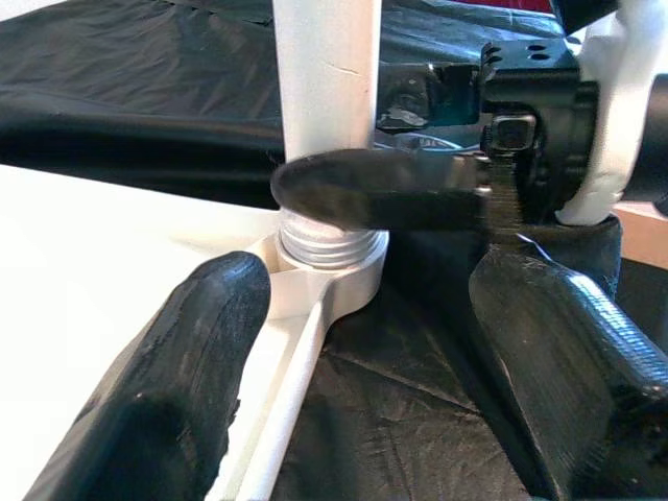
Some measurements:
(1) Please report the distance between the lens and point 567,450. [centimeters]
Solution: Looks like 6.5cm.
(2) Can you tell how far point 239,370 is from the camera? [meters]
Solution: That's 0.080m.
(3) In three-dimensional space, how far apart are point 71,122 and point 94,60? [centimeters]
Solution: Roughly 16.2cm.
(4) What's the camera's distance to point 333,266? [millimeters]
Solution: Point 333,266 sits about 193mm away.
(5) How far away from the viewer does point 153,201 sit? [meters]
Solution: The depth is 0.226m.
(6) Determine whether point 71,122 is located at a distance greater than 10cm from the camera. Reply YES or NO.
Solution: YES
